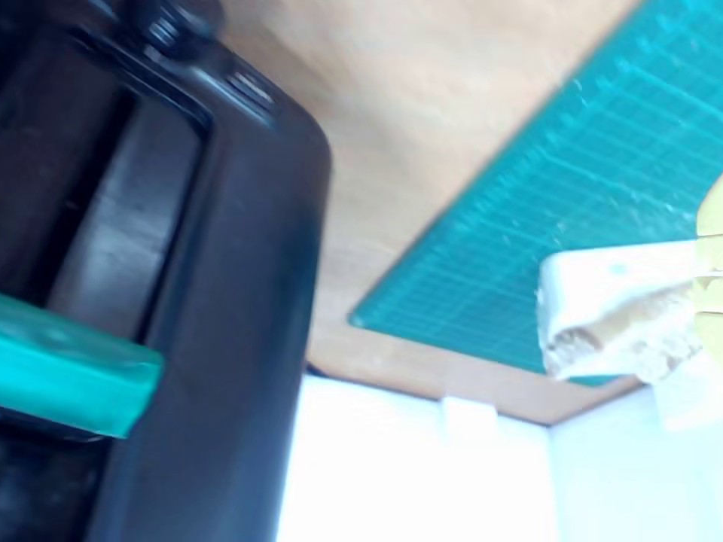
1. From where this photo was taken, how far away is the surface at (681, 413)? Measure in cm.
56.0 cm
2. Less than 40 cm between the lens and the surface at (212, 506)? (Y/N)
Y
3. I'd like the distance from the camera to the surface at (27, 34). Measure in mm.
204 mm
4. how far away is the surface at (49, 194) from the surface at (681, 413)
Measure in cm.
58.9 cm
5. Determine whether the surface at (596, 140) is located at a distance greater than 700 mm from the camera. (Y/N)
N
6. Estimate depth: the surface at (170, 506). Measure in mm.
179 mm
